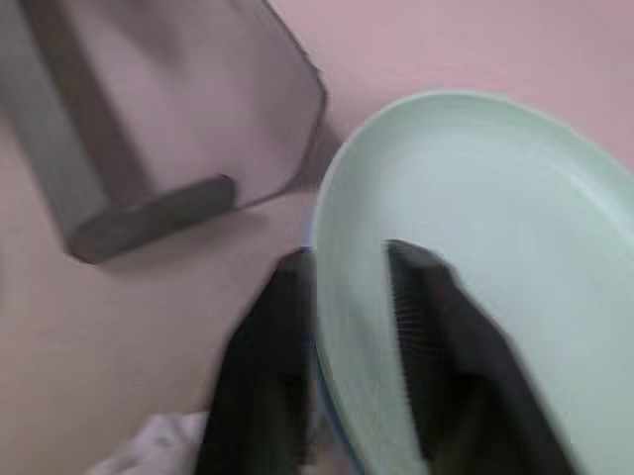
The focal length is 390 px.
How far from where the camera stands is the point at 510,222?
0.631 feet

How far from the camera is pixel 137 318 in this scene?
0.433 ft

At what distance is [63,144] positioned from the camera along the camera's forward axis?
5.00 inches

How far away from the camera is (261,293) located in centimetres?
7.7

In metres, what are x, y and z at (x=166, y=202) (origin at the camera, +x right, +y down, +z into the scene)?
(-0.049, -0.011, 0.130)

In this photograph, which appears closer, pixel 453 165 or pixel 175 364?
pixel 175 364

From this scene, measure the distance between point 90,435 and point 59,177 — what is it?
0.261 feet

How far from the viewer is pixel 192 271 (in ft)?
0.472

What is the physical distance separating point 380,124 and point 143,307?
4.47 inches

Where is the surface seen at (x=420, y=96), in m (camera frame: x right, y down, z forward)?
(0.047, -0.061, 0.170)

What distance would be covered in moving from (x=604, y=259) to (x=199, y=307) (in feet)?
0.645

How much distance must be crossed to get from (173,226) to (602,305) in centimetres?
19.6

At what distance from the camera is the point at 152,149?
6.58 inches

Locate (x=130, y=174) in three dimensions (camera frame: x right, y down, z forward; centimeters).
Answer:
(-7.4, -2.5, 15.7)

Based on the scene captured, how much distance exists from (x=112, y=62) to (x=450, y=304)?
0.192 m

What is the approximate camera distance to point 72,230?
120 millimetres

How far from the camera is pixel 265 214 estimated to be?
163 mm

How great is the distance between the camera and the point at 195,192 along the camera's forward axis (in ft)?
0.448

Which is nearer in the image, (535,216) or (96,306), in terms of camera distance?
(96,306)

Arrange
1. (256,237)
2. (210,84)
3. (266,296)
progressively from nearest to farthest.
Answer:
(266,296), (256,237), (210,84)

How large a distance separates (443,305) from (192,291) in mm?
97

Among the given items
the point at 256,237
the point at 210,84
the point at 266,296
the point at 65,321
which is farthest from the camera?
the point at 210,84
